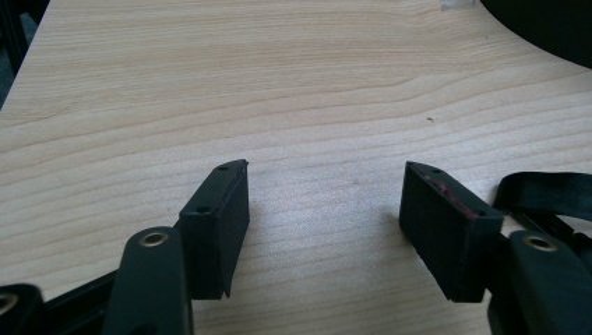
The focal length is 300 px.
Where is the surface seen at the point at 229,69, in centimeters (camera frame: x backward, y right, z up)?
(-14.6, -3.1, 4.7)

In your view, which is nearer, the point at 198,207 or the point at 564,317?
the point at 564,317

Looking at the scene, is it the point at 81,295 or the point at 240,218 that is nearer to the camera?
the point at 81,295

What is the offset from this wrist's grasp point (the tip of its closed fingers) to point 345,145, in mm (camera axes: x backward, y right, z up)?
(-11, 10, 15)

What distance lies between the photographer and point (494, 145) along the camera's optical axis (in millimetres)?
124

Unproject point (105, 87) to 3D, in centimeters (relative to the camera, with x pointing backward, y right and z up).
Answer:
(-13.9, -8.8, 3.7)

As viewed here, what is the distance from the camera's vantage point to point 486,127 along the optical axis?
0.422ft

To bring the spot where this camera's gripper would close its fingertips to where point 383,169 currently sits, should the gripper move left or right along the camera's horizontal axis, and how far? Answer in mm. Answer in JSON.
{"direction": "right", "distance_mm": 24}

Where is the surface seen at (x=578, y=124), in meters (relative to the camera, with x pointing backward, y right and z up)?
(-0.129, 0.122, 0.018)

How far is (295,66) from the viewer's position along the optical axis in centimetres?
14.7

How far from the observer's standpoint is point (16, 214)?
4.24 inches

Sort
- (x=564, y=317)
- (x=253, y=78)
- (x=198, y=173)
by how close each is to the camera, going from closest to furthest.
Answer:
(x=564, y=317), (x=198, y=173), (x=253, y=78)

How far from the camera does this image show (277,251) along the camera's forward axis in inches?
4.00

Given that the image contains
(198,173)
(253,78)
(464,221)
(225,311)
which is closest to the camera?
(464,221)

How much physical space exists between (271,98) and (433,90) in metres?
0.07

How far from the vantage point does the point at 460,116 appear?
0.431ft

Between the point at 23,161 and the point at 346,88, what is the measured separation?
138 mm

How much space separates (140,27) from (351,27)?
114mm

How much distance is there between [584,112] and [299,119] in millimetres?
126

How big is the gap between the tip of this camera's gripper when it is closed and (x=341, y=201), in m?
0.009

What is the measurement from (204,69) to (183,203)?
7.0 centimetres

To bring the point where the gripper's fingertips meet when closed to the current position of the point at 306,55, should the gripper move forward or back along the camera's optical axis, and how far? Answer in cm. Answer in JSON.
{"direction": "forward", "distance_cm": 3.8}

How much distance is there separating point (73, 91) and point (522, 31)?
0.737ft

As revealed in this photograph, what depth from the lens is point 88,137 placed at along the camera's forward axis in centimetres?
12.5

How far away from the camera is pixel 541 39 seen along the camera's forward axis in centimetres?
15.2

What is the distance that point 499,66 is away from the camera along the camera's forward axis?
0.15 metres

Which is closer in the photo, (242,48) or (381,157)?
(381,157)
